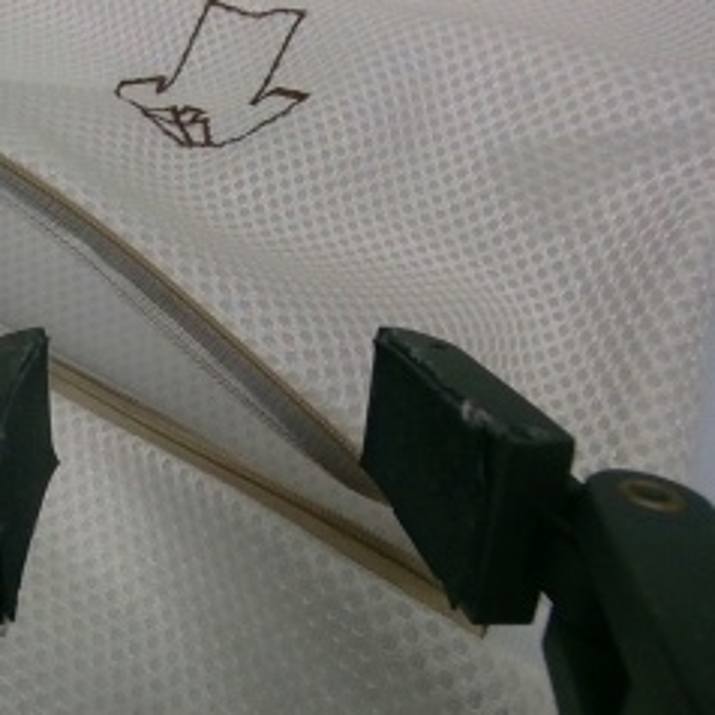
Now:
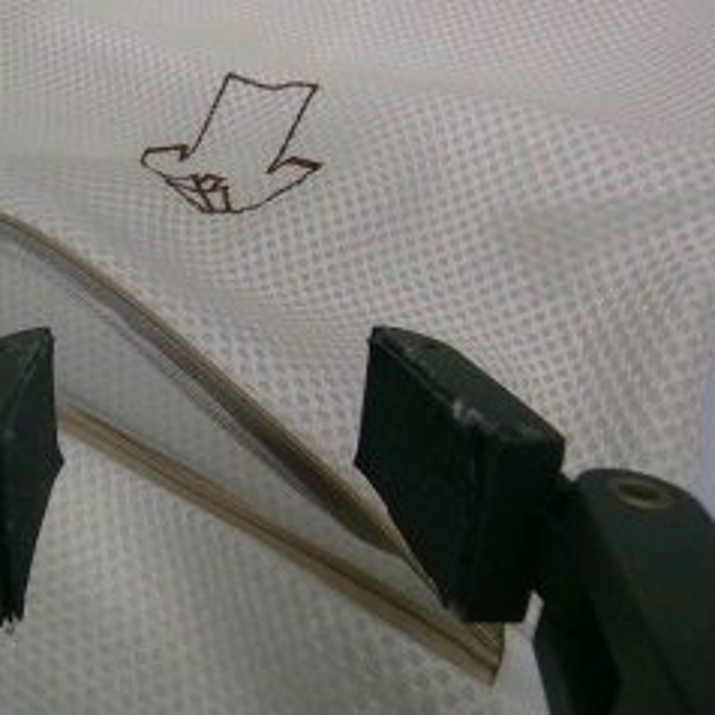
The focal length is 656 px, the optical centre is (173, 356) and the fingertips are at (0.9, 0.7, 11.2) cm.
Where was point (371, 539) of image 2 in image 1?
[359, 487]
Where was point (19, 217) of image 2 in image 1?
out of view
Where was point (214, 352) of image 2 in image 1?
[193, 287]
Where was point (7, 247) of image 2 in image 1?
out of view
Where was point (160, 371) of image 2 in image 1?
[137, 310]
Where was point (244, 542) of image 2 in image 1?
[224, 491]
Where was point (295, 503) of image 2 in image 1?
[279, 451]
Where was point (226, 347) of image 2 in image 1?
[206, 281]
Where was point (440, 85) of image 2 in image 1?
[434, 10]
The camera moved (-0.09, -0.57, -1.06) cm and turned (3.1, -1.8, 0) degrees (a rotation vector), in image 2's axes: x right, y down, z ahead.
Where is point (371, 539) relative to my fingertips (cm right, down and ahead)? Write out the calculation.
Match in image 1: (359, 487)
Lens distortion: small
Corrected for the turn = (359, 487) rotated by (-3.1, 1.8, 0) degrees = (384, 526)
Shift in x = 384 - 371 = 13 px
Pixels from centre = 384 - 173 = 211 px
Depth = (focal length · move right - pixels from centre · move ahead) / shift = (656 · (-0.09) - 211 · (-1.06)) / 13 = (-59.04 - (-223.66)) / 13 = 164.62 / 13 = 12.7 cm
Right of the camera = (x - centre x) · depth / focal length = (371 - 173) · 12.7 / 656 = 3.8 cm
Down from the camera = (y - centre y) · depth / focal length = (539 - 356) · 12.7 / 656 = 3.5 cm
From the fingertips = (right, down, depth) - fingertips = (3.8, 3.5, 12.7) - (0.9, 0.7, 11.2) = (2.9, 2.8, 1.5) cm
Between the fingers? no
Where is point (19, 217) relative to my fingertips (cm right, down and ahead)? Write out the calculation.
Match in image 1: out of view, so can't triangulate
Depth ≈ 16.6 cm
Right of the camera = (x - centre x) · depth / focal length = (19 - 173) · 16.6 / 656 = -3.9 cm
Down from the camera = (y - centre y) · depth / focal length = (217 - 356) · 16.6 / 656 = -3.5 cm
From the fingertips = (right, down, depth) - fingertips = (-3.9, -3.5, 16.6) - (0.9, 0.7, 11.2) = (-4.8, -4.2, 5.4) cm
Between the fingers? no
